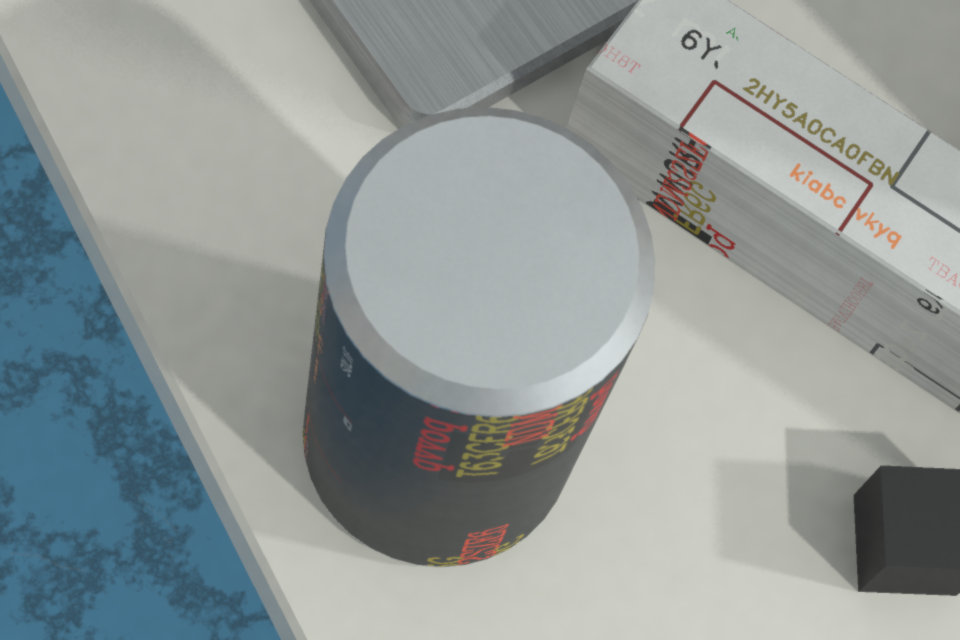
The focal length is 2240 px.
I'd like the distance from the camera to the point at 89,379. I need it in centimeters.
I'd estimate 121.9 cm.

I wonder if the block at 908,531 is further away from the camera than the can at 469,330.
yes

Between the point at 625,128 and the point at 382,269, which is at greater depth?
I think the point at 625,128.

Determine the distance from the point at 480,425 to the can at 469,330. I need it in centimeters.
About 1.9 cm apart.

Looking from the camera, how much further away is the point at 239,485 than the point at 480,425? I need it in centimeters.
Close to 10.6 cm.

